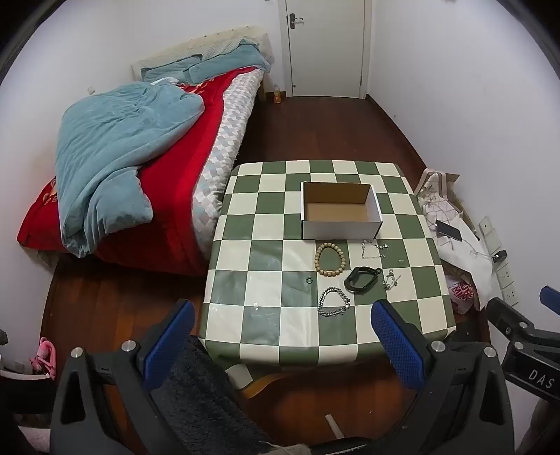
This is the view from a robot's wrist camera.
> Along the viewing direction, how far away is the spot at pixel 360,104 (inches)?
76.4 inches
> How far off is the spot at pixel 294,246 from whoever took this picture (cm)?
49.1 centimeters
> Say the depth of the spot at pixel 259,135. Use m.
1.589 meters
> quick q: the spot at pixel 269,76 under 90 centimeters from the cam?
no
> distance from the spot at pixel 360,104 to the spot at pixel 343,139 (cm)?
93.3 centimeters
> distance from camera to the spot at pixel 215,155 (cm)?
70.0 centimeters
